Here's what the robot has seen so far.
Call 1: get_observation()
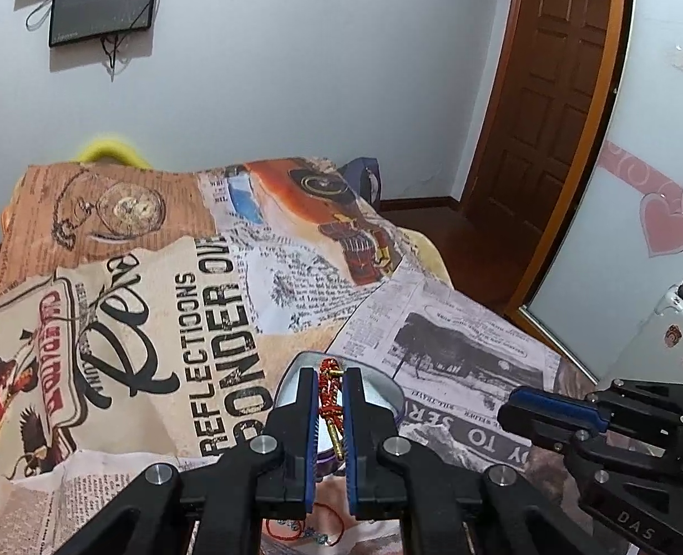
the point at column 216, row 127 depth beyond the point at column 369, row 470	4 ft
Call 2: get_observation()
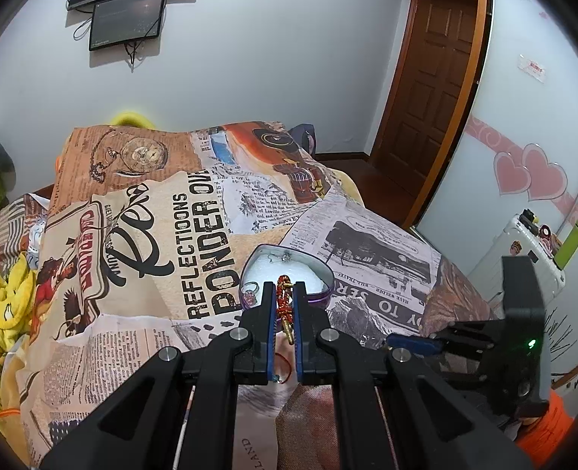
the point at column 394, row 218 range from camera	5 ft
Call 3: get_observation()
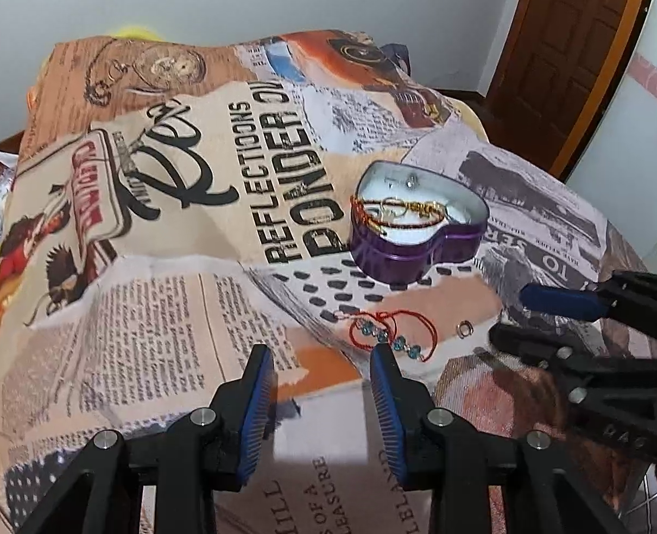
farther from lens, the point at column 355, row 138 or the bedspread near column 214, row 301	the point at column 355, row 138
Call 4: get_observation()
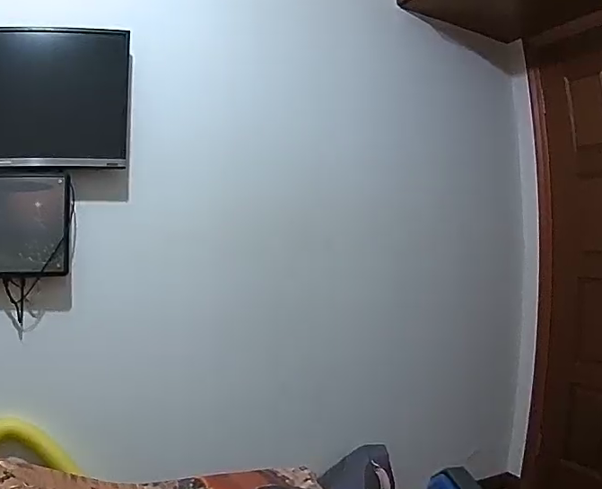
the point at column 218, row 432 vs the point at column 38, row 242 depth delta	1 ft
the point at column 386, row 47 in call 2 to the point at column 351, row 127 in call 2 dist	3 ft
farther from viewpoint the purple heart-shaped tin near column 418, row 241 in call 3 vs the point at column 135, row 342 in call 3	the purple heart-shaped tin near column 418, row 241 in call 3
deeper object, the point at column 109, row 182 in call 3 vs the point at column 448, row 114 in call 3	the point at column 448, row 114 in call 3
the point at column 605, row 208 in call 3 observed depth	3 ft
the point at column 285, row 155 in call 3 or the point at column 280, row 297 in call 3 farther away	the point at column 285, row 155 in call 3
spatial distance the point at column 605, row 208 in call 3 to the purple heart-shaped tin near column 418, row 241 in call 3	4 ft
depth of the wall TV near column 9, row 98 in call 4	5 ft
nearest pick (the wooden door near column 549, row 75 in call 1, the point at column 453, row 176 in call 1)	the wooden door near column 549, row 75 in call 1
